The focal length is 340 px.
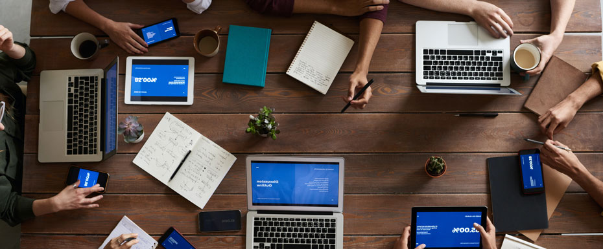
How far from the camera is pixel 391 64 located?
5.25ft

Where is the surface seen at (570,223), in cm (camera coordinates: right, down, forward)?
(119, 44, 151)

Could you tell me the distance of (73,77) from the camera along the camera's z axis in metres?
1.60

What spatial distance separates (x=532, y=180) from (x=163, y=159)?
165 centimetres

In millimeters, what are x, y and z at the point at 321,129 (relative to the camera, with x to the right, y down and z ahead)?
(94, 24, 1577)

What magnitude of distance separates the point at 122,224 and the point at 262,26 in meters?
1.12

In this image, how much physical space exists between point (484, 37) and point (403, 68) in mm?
395

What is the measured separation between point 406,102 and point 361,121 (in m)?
0.23

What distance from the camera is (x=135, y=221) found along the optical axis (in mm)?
1558

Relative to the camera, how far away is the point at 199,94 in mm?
1604

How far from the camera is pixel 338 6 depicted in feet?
5.21

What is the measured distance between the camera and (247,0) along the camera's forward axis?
5.28 feet

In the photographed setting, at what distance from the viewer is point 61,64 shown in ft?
5.35

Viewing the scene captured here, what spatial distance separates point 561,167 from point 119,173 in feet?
6.43

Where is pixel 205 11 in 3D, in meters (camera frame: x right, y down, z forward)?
(-0.46, -0.54, 1.64)

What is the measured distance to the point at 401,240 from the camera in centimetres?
145

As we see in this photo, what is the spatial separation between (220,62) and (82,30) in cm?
69

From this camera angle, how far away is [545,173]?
1528mm
